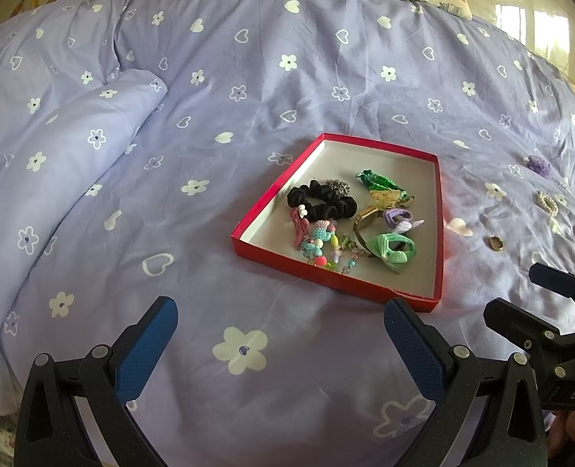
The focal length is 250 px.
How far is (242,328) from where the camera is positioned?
19.2 centimetres

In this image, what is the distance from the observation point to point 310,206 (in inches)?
11.48

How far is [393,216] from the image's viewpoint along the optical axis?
0.253 metres

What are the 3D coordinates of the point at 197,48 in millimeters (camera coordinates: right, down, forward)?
(-224, -465, 461)

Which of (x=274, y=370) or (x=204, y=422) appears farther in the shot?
(x=274, y=370)

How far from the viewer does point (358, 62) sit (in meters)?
0.449

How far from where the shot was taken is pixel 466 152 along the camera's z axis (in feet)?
1.220

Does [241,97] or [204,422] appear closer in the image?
[204,422]

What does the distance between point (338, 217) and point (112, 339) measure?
27.9 centimetres

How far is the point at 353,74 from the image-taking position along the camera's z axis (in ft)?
1.533

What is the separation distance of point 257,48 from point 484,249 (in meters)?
0.583

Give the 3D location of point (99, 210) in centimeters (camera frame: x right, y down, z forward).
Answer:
(-30.8, -3.6, 31.9)

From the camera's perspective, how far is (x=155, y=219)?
30.0 centimetres

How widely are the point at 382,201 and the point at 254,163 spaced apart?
21.1 cm

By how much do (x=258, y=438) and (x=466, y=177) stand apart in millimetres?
447

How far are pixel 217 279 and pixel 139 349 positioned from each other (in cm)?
16.4

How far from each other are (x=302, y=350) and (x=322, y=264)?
0.275ft

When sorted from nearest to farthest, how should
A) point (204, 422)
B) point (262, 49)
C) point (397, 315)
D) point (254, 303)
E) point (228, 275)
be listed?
point (397, 315)
point (204, 422)
point (254, 303)
point (228, 275)
point (262, 49)

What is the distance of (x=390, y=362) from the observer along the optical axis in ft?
0.503

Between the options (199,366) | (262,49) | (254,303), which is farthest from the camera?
(262,49)

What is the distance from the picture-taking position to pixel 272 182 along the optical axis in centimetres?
34.6

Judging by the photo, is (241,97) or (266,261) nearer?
(266,261)

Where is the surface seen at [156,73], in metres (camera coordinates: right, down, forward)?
(-0.365, -0.448, 0.511)
